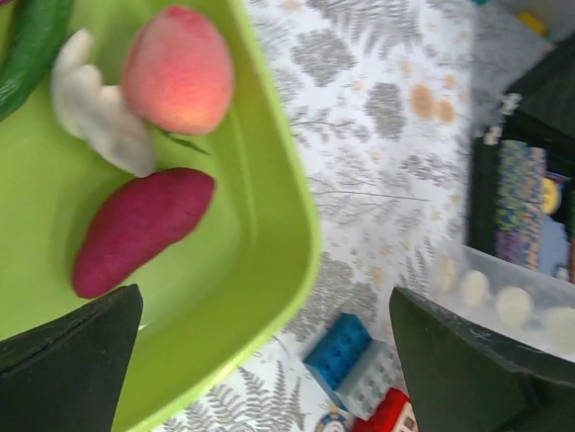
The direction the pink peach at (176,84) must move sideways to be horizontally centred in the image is right.
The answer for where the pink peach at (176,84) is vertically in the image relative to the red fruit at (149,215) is up.
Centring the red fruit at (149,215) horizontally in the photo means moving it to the right.
